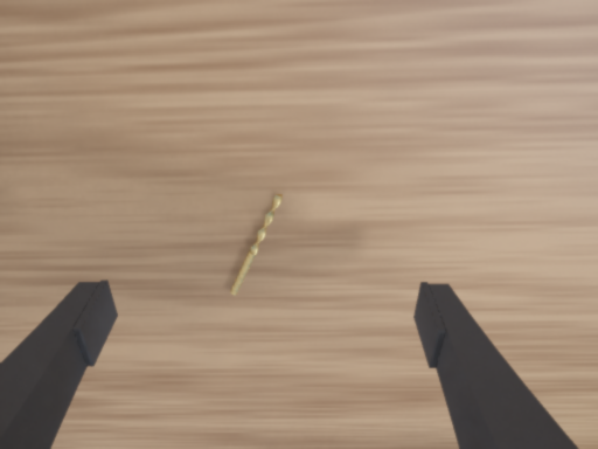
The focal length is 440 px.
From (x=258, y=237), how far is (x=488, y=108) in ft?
0.33

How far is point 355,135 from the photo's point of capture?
0.535 ft

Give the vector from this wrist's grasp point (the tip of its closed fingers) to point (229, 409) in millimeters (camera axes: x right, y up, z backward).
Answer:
(-28, -79, -100)

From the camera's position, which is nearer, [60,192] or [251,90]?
[251,90]

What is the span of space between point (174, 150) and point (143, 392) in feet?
0.48

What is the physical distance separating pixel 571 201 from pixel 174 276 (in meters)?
0.17

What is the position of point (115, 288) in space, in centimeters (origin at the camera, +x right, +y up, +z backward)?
(-8.5, -2.9, -20.4)

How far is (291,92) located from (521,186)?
9.6 centimetres

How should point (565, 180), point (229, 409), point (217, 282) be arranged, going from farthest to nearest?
point (229, 409) → point (217, 282) → point (565, 180)

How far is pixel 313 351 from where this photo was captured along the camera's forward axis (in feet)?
0.73

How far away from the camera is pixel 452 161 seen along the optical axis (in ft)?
0.55

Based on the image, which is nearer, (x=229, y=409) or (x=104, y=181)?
(x=104, y=181)

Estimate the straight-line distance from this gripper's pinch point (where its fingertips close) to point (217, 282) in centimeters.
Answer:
5.8

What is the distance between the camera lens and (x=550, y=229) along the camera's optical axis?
0.18 meters

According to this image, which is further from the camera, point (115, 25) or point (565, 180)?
point (565, 180)

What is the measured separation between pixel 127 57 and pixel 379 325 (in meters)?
0.16

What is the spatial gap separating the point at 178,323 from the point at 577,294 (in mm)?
186

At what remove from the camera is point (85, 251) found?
0.19m

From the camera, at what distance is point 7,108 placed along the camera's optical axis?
161mm

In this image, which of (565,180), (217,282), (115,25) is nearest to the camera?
(115,25)

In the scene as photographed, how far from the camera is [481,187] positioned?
0.569ft

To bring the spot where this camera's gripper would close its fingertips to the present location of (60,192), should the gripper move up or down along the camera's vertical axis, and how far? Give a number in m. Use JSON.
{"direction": "up", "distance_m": 0.038}

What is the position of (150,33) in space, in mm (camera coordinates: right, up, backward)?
(-49, 63, -146)

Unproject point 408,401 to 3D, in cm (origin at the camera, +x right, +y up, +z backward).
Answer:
(6.0, -9.7, -24.3)

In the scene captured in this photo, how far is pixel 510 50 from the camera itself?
0.15 m

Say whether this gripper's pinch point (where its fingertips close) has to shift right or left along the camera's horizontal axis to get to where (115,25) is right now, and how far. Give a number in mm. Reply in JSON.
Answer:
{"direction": "left", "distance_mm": 49}

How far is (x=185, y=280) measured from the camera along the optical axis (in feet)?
0.66
